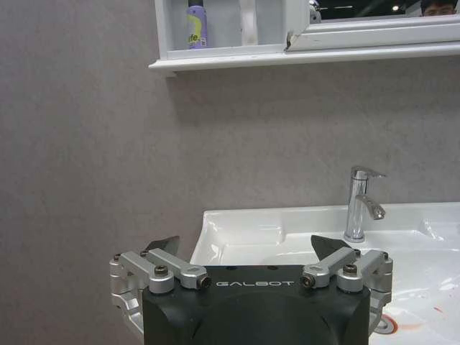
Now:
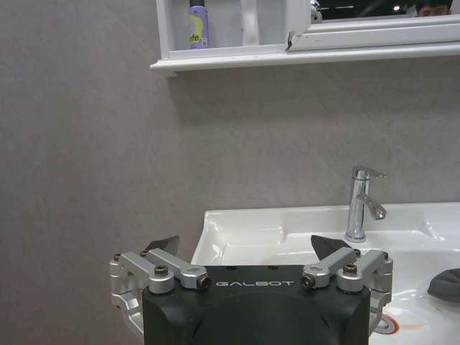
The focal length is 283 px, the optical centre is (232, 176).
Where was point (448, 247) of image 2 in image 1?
[447, 247]
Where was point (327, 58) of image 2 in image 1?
[326, 58]
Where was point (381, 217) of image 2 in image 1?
[380, 217]
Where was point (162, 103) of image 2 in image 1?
[161, 103]
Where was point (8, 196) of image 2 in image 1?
[7, 196]
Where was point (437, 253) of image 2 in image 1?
[436, 253]
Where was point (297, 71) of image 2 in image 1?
[296, 71]
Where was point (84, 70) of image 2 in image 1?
[83, 70]
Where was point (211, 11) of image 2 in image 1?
[210, 12]
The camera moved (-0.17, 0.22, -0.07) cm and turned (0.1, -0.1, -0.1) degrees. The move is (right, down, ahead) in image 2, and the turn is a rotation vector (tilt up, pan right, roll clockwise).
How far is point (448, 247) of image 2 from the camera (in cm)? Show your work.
Same point in image 1: (447, 247)
Lens distortion: small
Without the rotation = (447, 247) rotated by (-0.1, 0.1, 0.1) degrees = (448, 248)
Shift in y = 248 - 247 = 1 px, too small to triangulate
Depth by eye ≈ 66.5 cm
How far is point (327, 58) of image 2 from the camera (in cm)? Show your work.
Same point in image 1: (326, 58)
Lens distortion: small
Without the rotation = (326, 58) rotated by (-0.1, 0.1, 0.1) degrees = (327, 59)
Shift in y = 59 - 58 = 1 px, too small to triangulate
Depth by eye ≈ 58.1 cm
